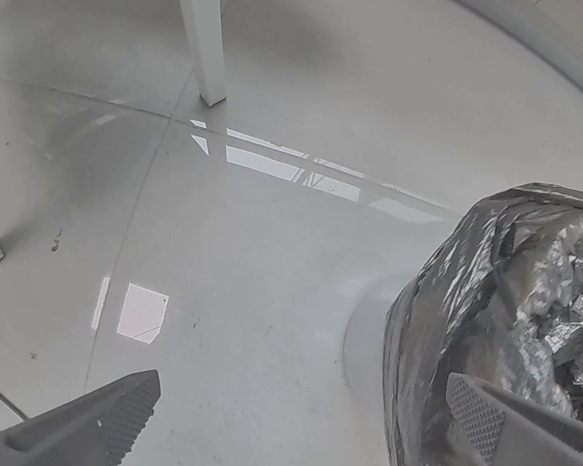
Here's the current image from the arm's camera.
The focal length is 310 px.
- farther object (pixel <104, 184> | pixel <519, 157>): pixel <519, 157>
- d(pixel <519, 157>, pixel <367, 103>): 29.2 cm
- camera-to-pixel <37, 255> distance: 29.2 cm
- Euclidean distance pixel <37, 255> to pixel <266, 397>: 31.1 cm
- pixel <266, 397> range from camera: 31.7 cm
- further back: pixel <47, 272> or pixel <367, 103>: pixel <367, 103>
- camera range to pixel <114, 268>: 30.8 cm
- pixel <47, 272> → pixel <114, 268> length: 8.7 cm
